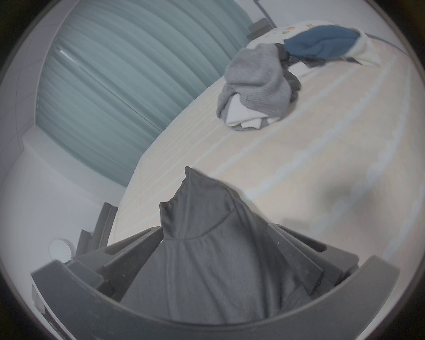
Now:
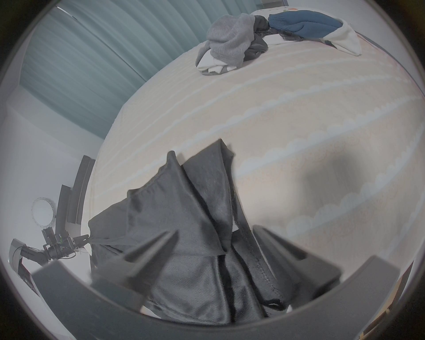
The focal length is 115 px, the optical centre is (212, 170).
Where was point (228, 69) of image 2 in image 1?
[269, 121]
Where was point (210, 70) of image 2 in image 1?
[244, 124]
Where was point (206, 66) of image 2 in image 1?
[237, 120]
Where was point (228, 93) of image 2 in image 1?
[291, 166]
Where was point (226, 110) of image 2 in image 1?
[302, 202]
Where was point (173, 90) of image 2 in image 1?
[197, 150]
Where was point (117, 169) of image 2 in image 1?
hidden
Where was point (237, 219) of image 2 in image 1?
moved
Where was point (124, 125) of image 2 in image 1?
[144, 185]
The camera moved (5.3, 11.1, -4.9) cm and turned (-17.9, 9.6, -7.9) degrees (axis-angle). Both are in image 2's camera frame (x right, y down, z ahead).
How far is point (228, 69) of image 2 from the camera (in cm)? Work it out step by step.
Match in image 1: (269, 121)
Lens distortion: too large to triangulate
Estimated depth ≈ 22.1 cm
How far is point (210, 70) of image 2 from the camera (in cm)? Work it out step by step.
Match in image 1: (244, 124)
Lens distortion: too large to triangulate
Estimated depth ≈ 23.9 cm
